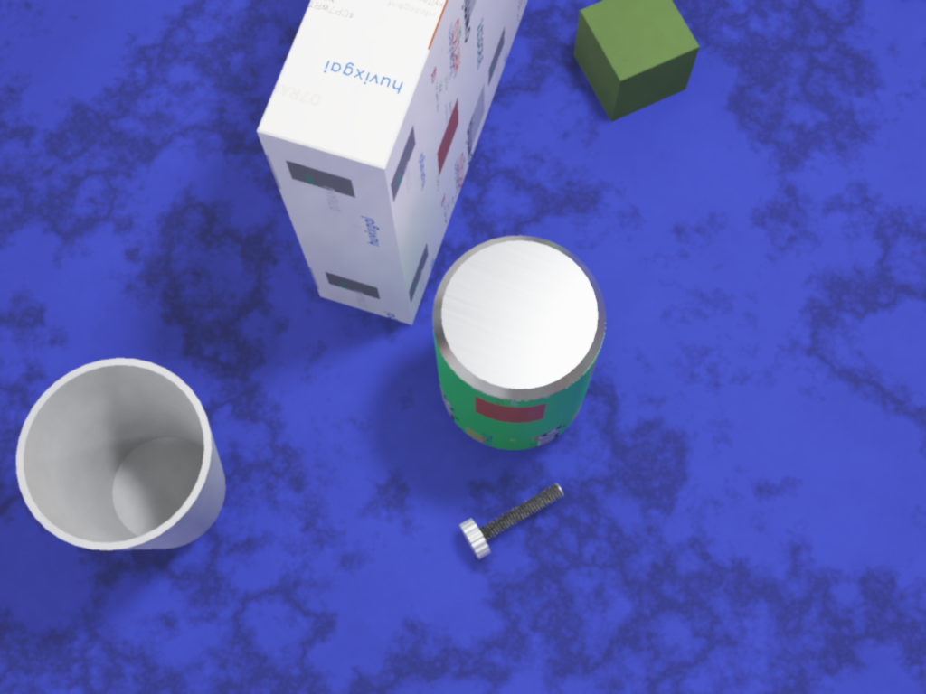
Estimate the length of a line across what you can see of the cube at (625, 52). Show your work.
Real size ~ 6.2 cm
Endpoints: (583, 71), (686, 26)
Size in pixels = sqrt((686 - 583)**2 + (71 - 26)**2) = 112 px
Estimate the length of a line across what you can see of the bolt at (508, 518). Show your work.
Real size ~ 5.2 cm
Endpoints: (469, 542), (560, 488)
Size in pixels = sqrt((560 - 469)**2 + (542 - 488)**2) = 106 px
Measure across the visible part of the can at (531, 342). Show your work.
Real size ~ 7.0 cm
Endpoints: (435, 342), (601, 342)
Size in pixels = 601 - 435 = 166 px
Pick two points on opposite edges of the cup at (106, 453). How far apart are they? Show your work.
Real size ~ 8.5 cm
Endpoints: (16, 456), (217, 451)
Size in pixels = sqrt((217 - 16)**2 + (456 - 451)**2) = 201 px
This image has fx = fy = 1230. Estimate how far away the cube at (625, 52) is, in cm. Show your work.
Depth = focal length * real size / size in pixels = 1230 * 6.2 / 112 = 68.1 cm
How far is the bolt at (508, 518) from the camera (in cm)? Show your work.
Depth = focal length * real size / size in pixels = 1230 * 5.2 / 106 = 60.3 cm
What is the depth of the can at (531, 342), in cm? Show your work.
Depth = focal length * real size / size in pixels = 1230 * 7.0 / 166 = 51.9 cm
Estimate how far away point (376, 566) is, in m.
0.602
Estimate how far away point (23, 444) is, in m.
0.526
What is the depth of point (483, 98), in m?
0.640
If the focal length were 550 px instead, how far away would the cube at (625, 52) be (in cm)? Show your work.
Depth = focal length * real size / size in pixels = 550 * 6.2 / 112 = 30.4 cm
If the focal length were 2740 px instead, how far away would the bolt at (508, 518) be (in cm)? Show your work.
Depth = focal length * real size / size in pixels = 2740 * 5.2 / 106 = 134.4 cm
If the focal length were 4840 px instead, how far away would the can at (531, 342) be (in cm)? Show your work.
Depth = focal length * real size / size in pixels = 4840 * 7.0 / 166 = 204.1 cm
